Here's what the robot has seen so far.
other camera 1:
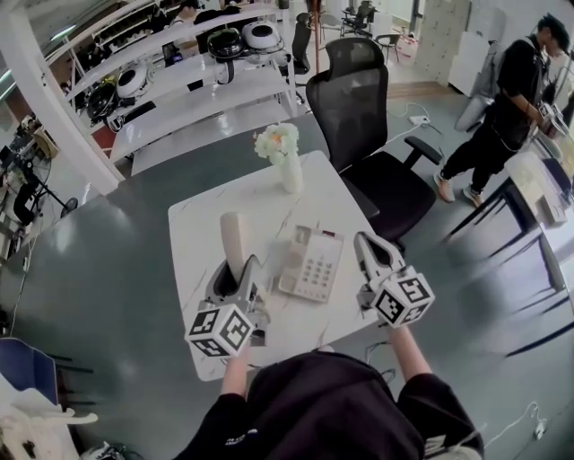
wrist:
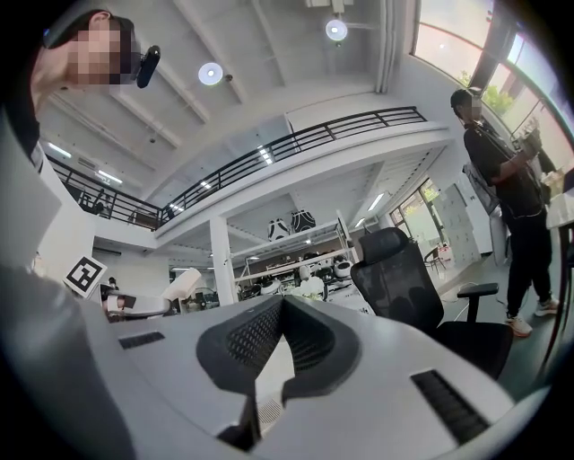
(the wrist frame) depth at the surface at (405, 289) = 57 centimeters.
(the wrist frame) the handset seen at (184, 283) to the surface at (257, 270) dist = 733 centimeters.
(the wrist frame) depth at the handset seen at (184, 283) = 21 centimeters.
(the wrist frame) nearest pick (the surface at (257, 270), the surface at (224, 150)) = The surface at (224, 150).
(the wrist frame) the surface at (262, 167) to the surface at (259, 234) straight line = 255 centimeters.
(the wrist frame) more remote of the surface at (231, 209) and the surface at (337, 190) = The surface at (337, 190).
